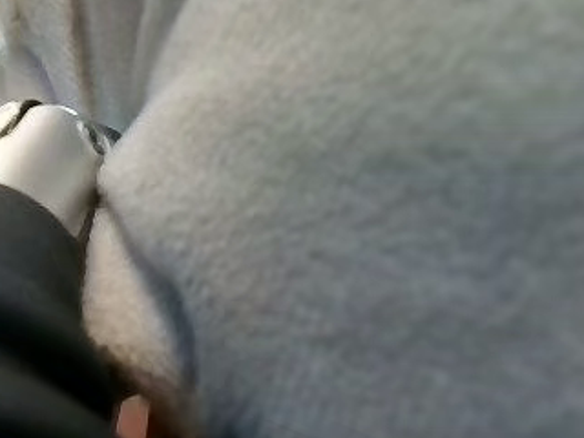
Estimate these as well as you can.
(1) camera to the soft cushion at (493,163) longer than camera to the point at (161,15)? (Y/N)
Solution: N
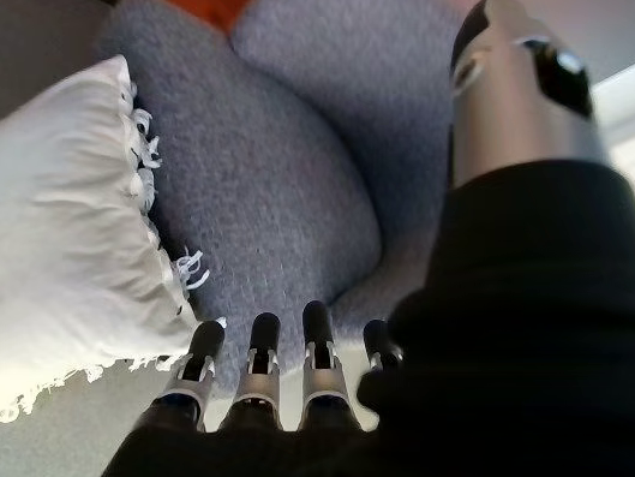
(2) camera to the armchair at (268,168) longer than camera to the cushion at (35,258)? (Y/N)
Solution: Y
